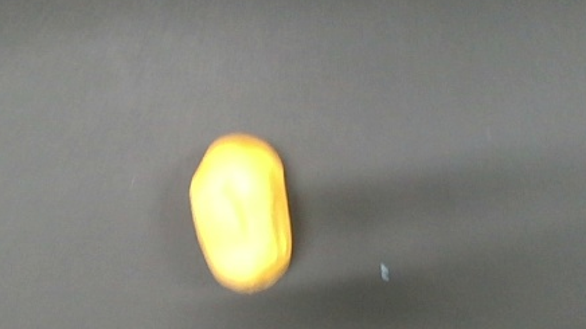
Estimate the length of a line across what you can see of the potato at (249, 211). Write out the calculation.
True size ≈ 5.7 cm
Opposite edges: (193, 220), (289, 206)
Apparent size = √((289 - 193)² + (220 - 206)²) = 97 px
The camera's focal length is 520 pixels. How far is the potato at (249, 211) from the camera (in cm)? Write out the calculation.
Distance from the camera = focal length × true size / apparent size = 520 × 5.7 / 97 = 30.6 cm
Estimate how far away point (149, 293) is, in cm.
35.9
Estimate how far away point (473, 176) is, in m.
0.344
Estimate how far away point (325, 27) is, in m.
0.327
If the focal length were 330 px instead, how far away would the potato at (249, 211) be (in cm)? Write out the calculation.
Distance from the camera = focal length × true size / apparent size = 330 × 5.7 / 97 = 19.4 cm
